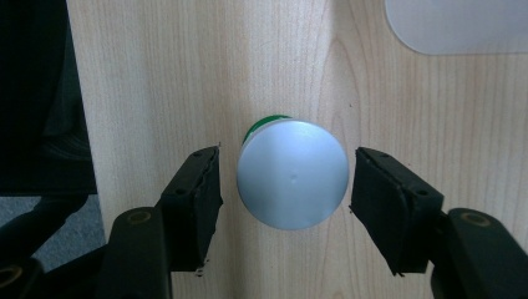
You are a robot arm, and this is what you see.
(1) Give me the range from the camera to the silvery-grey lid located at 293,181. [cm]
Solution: approx. 9.6 cm
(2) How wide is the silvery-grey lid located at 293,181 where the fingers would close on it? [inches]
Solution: approx. 1.6 in
